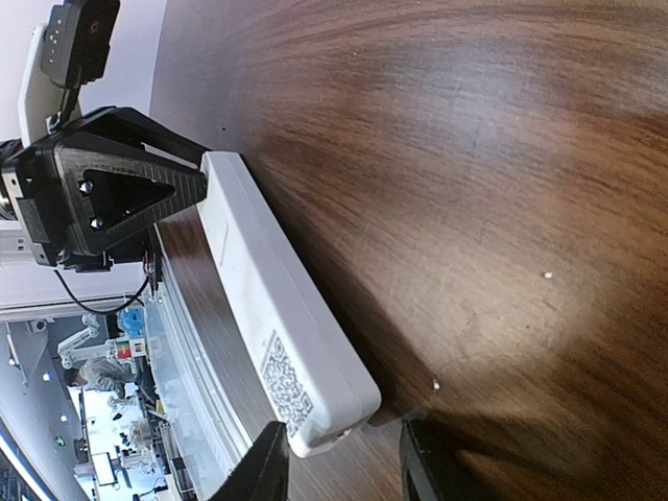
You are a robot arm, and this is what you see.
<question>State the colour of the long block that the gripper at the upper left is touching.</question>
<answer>The long block is white.</answer>
<question>Estimate the extra distance from the camera to the spot at pixel column 34, row 249 compared with the spot at pixel column 251, row 478. [inches] Leave out the unit.</question>
<answer>3.2</answer>
<question>Estimate the depth separation of the black-and-white square code located at column 284, row 378 relative to the spot at pixel column 520, row 169. [inches] Leave out the unit.</question>
<answer>1.5</answer>
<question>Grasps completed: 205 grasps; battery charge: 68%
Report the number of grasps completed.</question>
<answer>The number of grasps completed is 205 grasps.</answer>
<question>Which sits closer to the camera, the spot at pixel column 580, row 346 or the spot at pixel column 310, row 47, in this frame?</question>
<answer>spot at pixel column 580, row 346</answer>
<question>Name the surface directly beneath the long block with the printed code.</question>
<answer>A wood-grain surface</answer>
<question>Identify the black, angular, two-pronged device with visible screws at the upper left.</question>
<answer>A robot gripper</answer>
